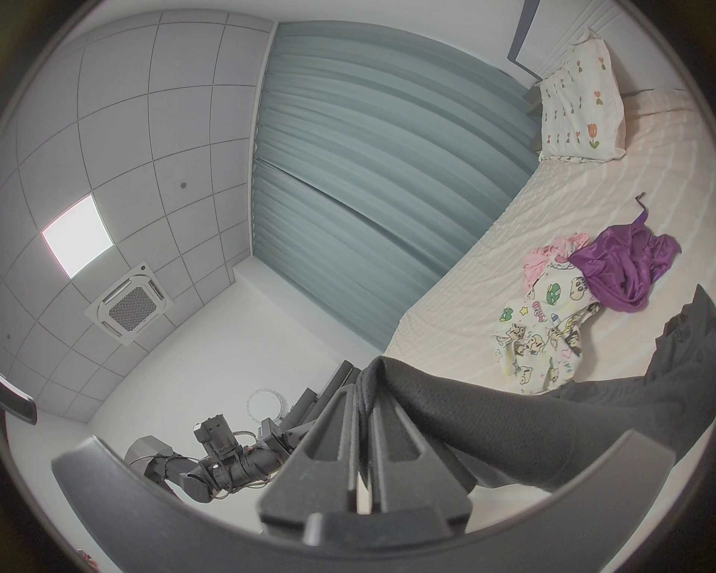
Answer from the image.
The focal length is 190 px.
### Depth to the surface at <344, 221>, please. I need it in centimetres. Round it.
192 cm

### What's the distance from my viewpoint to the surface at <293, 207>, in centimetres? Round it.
214 cm

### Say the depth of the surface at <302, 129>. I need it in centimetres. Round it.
150 cm

